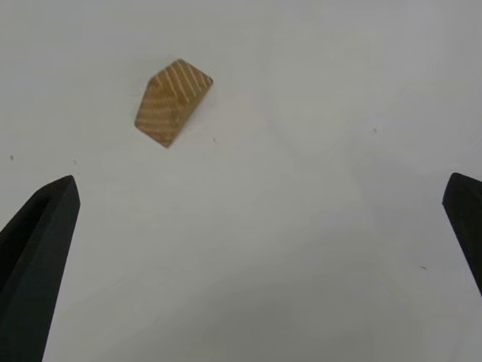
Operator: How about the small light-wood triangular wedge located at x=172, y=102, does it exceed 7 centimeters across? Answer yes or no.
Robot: no
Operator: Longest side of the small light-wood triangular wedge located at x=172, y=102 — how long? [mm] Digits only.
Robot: 48
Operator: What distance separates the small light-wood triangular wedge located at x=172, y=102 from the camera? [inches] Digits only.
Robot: 10
